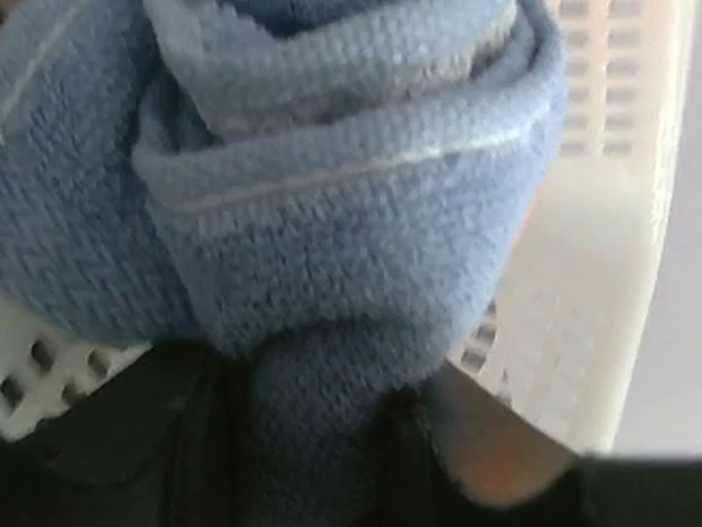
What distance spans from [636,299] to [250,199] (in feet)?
0.736

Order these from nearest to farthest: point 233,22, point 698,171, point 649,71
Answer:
point 233,22
point 649,71
point 698,171

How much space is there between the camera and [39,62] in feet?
0.310

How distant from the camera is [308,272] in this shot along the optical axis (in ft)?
0.294

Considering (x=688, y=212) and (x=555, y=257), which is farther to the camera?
(x=688, y=212)

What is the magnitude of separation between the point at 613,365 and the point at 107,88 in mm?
213

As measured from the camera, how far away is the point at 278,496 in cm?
10.0

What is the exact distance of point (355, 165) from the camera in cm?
8.4

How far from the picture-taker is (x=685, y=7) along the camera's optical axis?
240 millimetres

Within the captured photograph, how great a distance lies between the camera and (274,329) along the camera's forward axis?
95 mm

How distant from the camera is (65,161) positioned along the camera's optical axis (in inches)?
3.76

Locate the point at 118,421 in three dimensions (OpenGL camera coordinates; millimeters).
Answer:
(-23, -16, -84)

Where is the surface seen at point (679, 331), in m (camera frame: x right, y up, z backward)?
(0.178, -0.036, -0.461)

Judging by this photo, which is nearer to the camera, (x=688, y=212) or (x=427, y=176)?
(x=427, y=176)

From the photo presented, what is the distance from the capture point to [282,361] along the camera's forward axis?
0.096 meters

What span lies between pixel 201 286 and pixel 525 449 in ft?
0.131

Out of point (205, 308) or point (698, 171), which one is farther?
point (698, 171)

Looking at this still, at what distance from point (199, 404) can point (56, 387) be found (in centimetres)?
10.2

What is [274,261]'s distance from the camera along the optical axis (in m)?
0.089

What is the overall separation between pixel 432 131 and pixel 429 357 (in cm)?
2.8

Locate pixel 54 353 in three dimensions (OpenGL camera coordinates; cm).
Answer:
(-6.3, -1.9, -17.6)

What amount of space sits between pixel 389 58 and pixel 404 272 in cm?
2.3

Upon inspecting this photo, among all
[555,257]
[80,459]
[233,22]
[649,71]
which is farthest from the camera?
[555,257]
